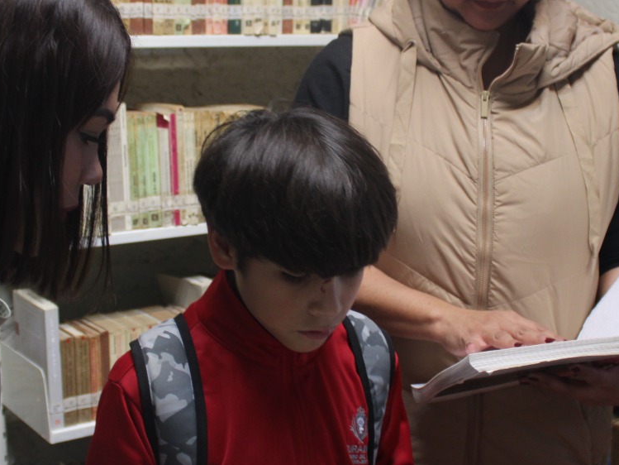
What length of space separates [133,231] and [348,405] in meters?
1.20

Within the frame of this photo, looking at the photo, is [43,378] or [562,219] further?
[43,378]

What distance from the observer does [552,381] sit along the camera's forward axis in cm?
135

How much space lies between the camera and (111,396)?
107 centimetres

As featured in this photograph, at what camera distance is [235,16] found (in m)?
2.36

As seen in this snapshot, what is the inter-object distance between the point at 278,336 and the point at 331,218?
17 centimetres

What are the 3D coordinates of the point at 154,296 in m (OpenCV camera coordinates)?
(-0.44, 0.18, 2.70)

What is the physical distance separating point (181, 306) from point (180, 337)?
1400mm

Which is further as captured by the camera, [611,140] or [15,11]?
[611,140]

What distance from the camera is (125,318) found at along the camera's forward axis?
240cm

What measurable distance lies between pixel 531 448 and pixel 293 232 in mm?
667

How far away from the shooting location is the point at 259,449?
1.10 meters

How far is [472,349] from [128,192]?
118 centimetres

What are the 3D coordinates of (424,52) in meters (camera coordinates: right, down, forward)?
(0.18, -0.28, 1.49)

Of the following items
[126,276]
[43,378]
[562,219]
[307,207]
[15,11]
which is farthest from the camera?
[126,276]

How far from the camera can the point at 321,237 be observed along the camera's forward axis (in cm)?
104

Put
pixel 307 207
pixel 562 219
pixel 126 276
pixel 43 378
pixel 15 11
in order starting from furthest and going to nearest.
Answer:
1. pixel 126 276
2. pixel 43 378
3. pixel 562 219
4. pixel 307 207
5. pixel 15 11

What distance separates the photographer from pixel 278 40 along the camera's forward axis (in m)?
2.41

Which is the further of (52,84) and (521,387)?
(521,387)

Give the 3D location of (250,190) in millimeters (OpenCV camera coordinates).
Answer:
(-66, -47, 1074)

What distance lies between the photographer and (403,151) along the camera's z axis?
1.45 m

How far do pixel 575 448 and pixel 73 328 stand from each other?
4.16 ft

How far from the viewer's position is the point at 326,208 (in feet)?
3.43
